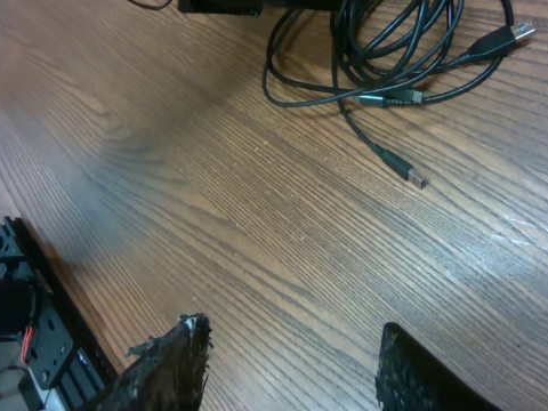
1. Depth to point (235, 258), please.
343 mm
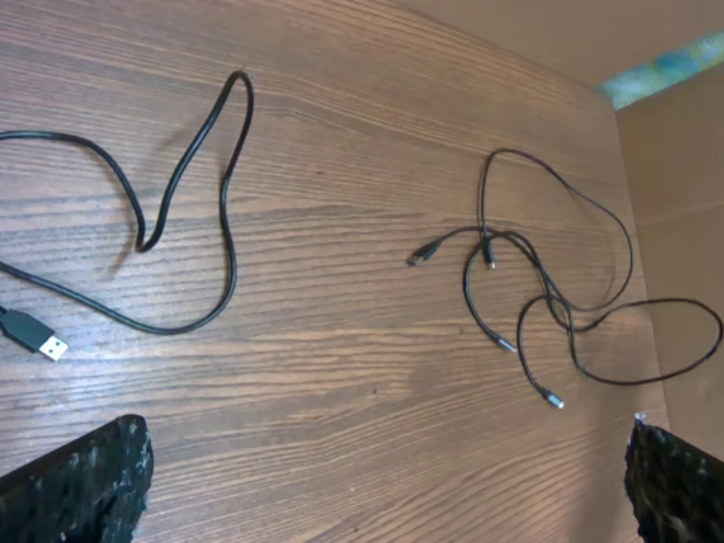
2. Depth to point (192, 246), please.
397 mm
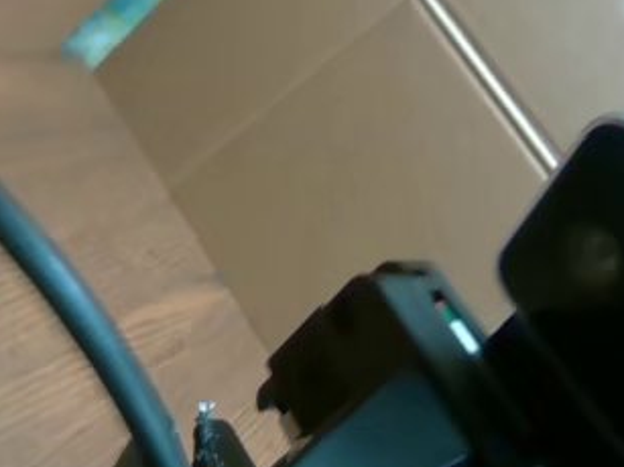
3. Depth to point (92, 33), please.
934 mm
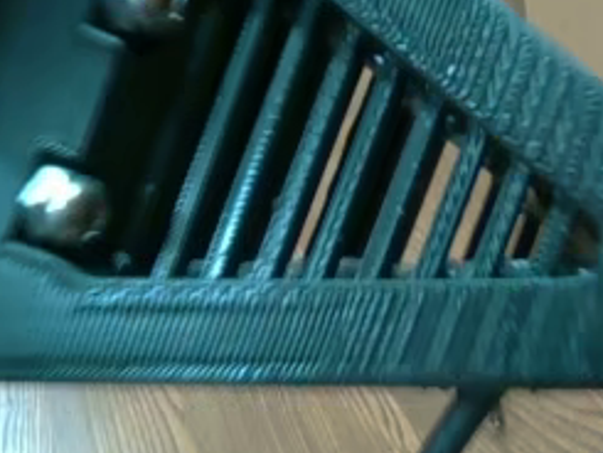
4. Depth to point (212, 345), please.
72 mm
